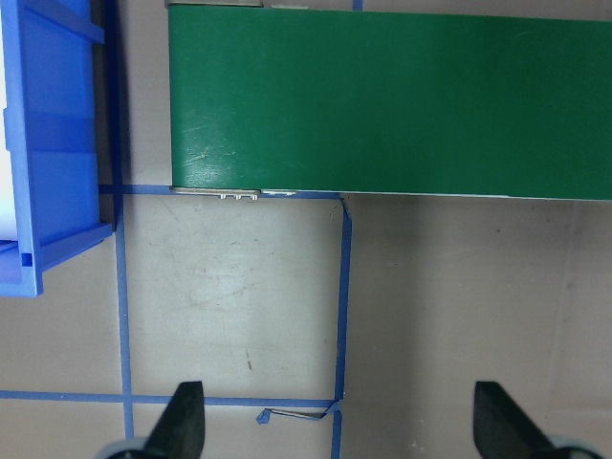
Q: How much should the hand move in the plane at right angles to the fingers to point right at the white foam? Report lengths in inches. A rough figure will do. Use a full sentence.
A: The lateral and vertical move bringing the gripper in line with the white foam is 12 inches left and 1 inch up.
Q: What depth does the camera see the white foam at? Report lengths in inches. A rough figure will do. Use a full sentence.
A: The white foam appears at a camera distance of 17 inches.
